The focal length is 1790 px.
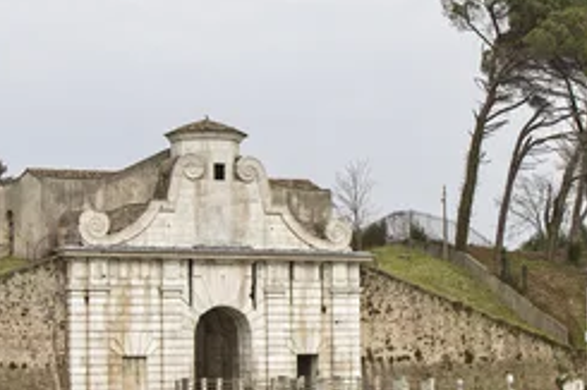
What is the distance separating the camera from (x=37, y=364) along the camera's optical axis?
165 feet

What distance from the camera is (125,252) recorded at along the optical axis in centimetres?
5089

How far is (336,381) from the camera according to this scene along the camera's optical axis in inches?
2057

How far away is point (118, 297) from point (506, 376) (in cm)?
1241

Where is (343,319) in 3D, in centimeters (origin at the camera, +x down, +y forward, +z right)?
(373, 5379, 151)

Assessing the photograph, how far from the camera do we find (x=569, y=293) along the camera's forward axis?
61143 millimetres

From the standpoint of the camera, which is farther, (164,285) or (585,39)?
(585,39)

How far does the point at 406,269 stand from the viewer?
61.3m

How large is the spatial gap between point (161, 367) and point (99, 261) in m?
3.52

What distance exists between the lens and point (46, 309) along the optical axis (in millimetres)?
50623

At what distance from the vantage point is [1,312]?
4989 centimetres

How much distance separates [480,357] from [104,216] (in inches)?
504

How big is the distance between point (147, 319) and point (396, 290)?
27.6 feet

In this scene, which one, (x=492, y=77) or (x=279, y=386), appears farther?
(x=492, y=77)

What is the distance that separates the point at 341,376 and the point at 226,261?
4.94m

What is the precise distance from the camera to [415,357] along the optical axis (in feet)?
181

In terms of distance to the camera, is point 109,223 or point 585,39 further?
point 585,39

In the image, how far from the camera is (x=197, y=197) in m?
52.2

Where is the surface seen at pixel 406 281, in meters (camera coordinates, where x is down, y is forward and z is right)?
(2.67, 55.59, 3.49)

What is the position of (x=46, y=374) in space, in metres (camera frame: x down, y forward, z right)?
(5.01, 50.19, -6.88)

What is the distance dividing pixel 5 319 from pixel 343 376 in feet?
33.6
